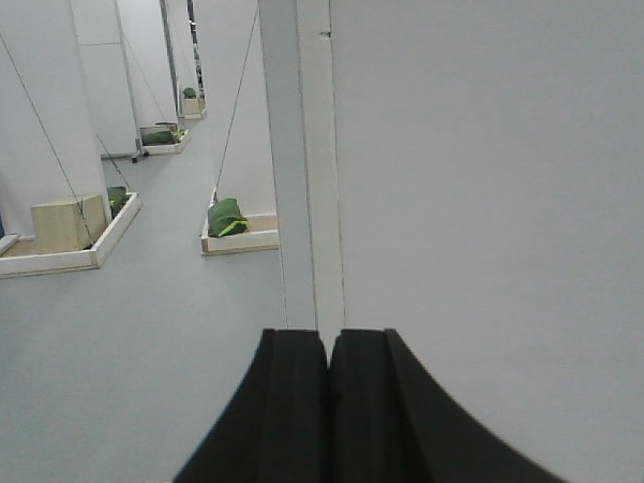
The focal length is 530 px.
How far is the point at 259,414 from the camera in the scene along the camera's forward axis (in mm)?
85

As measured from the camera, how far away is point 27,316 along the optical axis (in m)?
2.221

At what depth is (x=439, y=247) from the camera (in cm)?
57.2

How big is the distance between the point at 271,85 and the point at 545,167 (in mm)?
299

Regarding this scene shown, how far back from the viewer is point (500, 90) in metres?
0.527

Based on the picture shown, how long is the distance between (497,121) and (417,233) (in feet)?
0.457

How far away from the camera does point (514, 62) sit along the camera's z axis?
52.0cm

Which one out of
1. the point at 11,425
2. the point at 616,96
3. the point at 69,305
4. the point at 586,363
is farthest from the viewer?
the point at 69,305

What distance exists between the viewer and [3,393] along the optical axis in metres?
1.744

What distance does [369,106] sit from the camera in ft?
1.683

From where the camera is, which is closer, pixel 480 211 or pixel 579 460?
pixel 480 211

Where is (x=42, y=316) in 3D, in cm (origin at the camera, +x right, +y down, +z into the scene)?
(-113.7, 30.2, 220.9)

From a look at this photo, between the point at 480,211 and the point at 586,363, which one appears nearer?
the point at 480,211

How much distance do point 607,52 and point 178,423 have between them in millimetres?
1418

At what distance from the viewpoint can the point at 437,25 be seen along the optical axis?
0.499 meters

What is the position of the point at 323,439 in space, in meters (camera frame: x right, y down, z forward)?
(0.000, 0.029, 0.080)

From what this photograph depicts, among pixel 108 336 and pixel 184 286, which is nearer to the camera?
pixel 108 336

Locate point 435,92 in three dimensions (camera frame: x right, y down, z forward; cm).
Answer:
(11.1, -14.6, 51.9)

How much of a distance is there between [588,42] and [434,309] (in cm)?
31.4

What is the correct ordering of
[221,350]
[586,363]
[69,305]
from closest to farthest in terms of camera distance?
1. [586,363]
2. [221,350]
3. [69,305]

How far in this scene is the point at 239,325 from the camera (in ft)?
6.593

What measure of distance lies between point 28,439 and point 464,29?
5.206 ft

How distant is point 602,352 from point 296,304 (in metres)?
0.378
